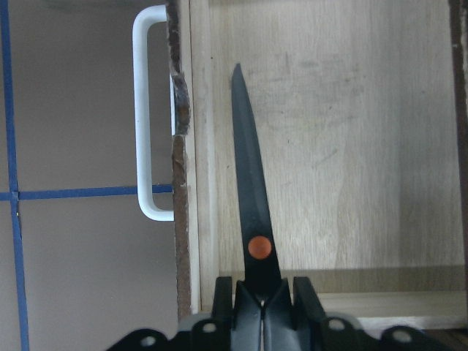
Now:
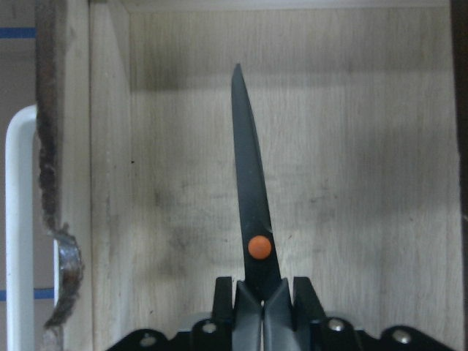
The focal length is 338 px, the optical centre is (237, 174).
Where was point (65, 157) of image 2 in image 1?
[183, 27]
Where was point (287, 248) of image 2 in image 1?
[328, 116]
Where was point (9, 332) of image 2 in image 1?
[137, 163]
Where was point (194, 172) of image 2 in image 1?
[257, 63]
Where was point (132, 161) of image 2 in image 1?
[211, 57]
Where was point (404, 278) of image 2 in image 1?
[419, 136]
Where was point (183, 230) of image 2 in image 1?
hidden
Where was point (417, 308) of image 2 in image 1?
[430, 160]
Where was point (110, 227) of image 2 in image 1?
[205, 89]
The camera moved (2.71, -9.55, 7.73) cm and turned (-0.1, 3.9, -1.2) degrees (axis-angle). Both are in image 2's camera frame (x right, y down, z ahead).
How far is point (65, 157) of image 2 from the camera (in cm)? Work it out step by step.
In image 1: (183, 27)
Lens distortion: small
With the camera's turn undone = (183, 27) rotated by (0.1, -3.9, 1.2) degrees = (162, 23)
Disparity in y = 23 − 157 = -134 px
Pixels from centre = 23 − 174 = -151 px
Depth = (focal length × move down − pixels from centre × move ahead) ÷ disparity = (338 × (-9.55) − (-151) × 7.73) ÷ (-134) = (-3227.9 − (-1167.23)) ÷ (-134) = -2060.67 ÷ (-134) = 15.4 cm
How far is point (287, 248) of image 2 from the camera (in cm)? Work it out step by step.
In image 1: (328, 116)
Lens distortion: small
With the camera's turn undone = (328, 116) rotated by (0.1, -3.9, 1.2) degrees = (305, 118)
Disparity in y = 118 − 248 = -130 px
Pixels from centre = 118 − 174 = -56 px
Depth = (focal length × move down − pixels from centre × move ahead) ÷ disparity = (338 × (-9.55) − (-56) × 7.73) ÷ (-130) = (-3227.9 − (-432.88)) ÷ (-130) = -2795.02 ÷ (-130) = 21.5 cm
